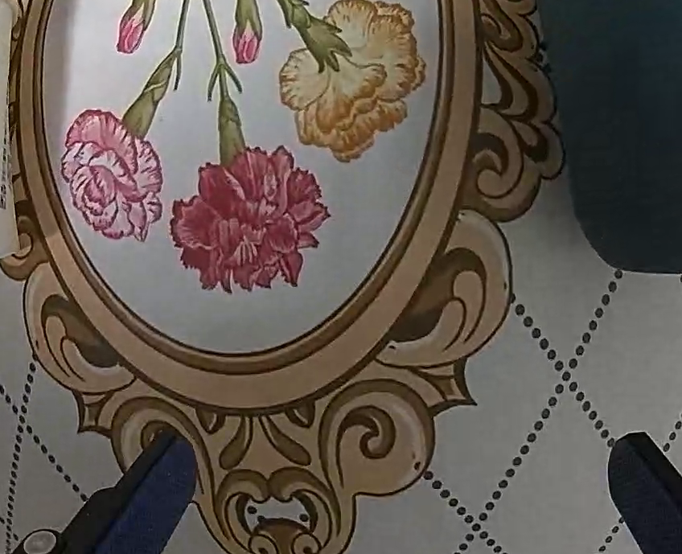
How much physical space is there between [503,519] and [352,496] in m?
0.06

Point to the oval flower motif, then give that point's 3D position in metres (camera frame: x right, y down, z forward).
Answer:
(244, 84), at (-0.033, -0.063, 0.153)

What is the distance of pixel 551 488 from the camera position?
0.17 m

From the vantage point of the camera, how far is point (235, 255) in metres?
0.16

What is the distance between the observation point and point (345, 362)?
0.540 ft

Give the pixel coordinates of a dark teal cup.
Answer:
(654, 70)

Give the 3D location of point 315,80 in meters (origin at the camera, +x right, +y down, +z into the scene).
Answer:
(-0.009, -0.065, 0.154)

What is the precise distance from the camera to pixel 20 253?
15.7cm

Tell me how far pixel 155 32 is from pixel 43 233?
81 mm

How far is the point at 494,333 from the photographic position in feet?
0.54

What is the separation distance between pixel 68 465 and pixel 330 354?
0.12 meters

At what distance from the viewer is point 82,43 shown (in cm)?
14.8

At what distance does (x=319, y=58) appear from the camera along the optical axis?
153mm

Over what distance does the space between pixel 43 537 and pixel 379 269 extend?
125 mm

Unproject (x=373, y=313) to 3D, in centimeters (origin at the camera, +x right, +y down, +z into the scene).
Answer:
(1.1, 1.2, 16.3)

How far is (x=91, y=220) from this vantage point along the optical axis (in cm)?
15.8
